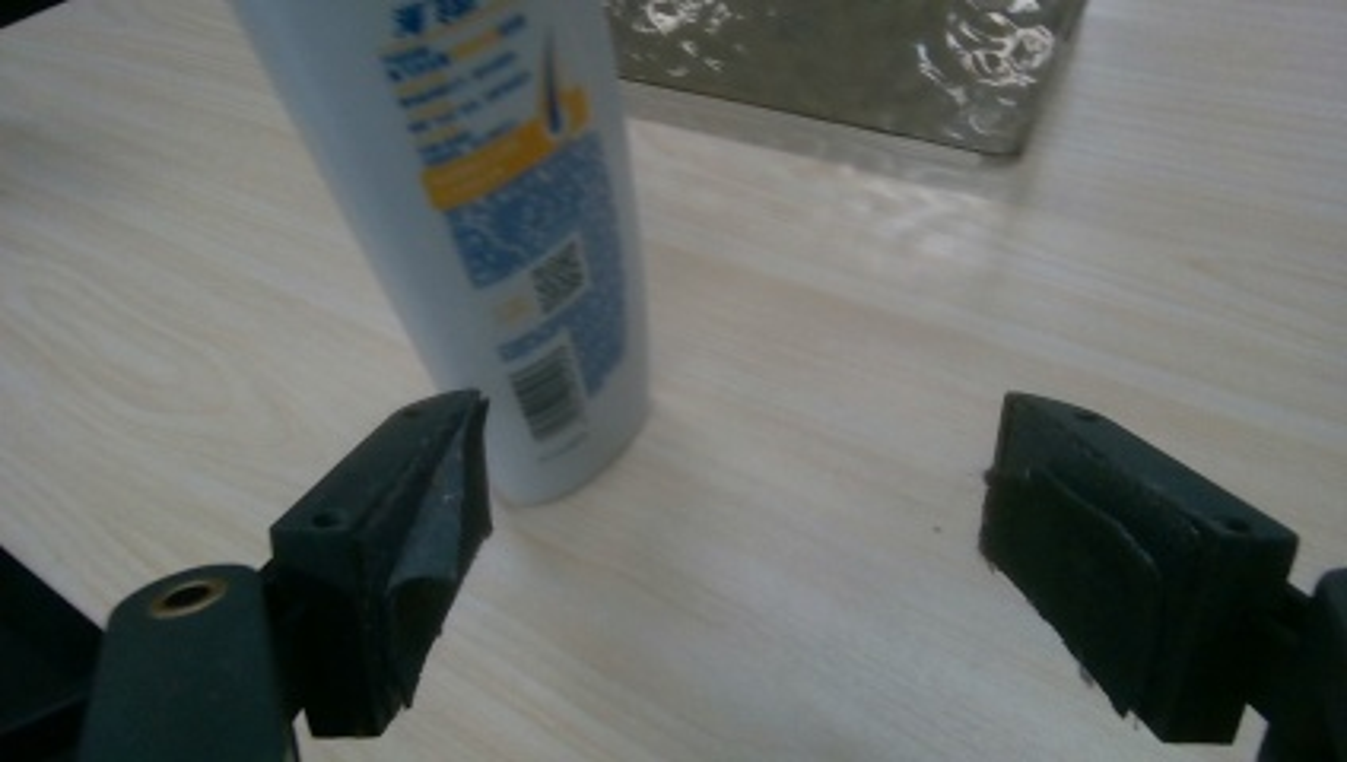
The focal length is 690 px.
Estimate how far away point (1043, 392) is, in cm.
19.9
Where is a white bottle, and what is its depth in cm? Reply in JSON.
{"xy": [452, 93], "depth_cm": 10.3}
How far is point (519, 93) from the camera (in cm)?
11.1
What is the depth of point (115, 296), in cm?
26.2
